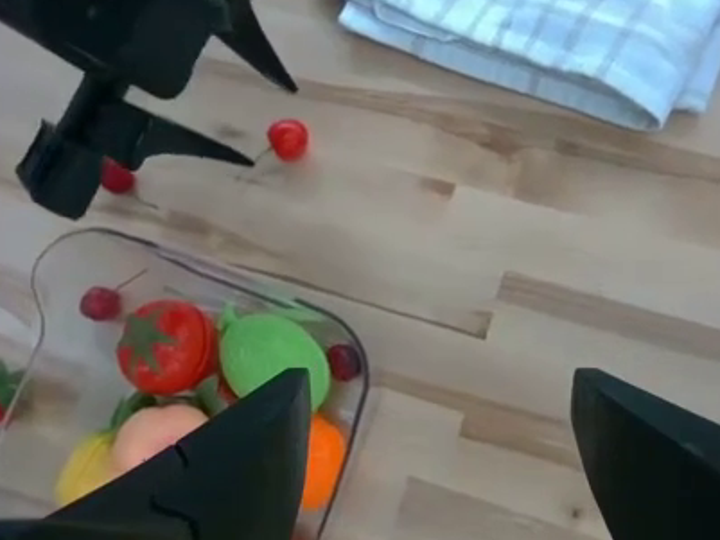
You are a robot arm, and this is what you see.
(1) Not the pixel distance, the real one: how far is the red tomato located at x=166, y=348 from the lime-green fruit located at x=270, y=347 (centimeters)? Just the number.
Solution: 5.6
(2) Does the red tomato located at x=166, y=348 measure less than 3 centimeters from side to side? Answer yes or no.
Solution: no
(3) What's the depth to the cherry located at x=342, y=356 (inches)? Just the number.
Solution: 13.4
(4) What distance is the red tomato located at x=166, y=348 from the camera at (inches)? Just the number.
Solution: 12.3
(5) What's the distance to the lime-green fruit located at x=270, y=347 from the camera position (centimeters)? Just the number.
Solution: 31.3
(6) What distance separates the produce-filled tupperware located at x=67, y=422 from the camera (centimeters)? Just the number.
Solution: 36.8
